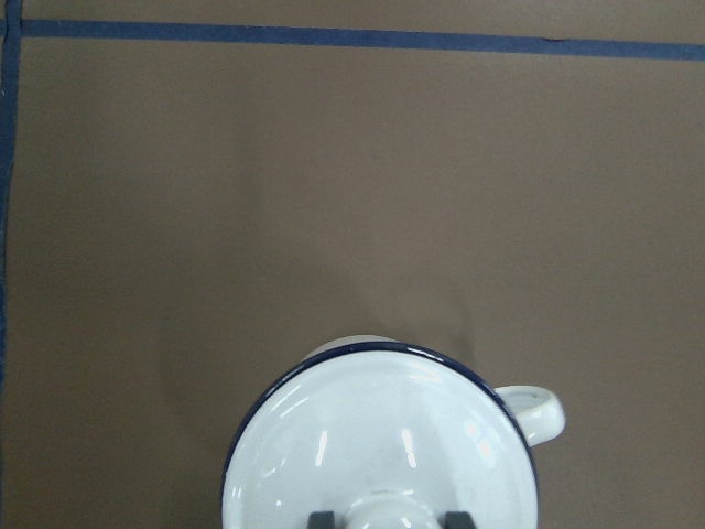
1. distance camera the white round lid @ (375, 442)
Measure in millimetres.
170
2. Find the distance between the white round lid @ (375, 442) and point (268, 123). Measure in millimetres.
185
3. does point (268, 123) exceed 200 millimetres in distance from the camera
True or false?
True
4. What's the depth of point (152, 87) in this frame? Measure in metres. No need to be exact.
0.28
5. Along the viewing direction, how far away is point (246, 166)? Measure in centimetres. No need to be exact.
28
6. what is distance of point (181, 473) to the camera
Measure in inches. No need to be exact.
11
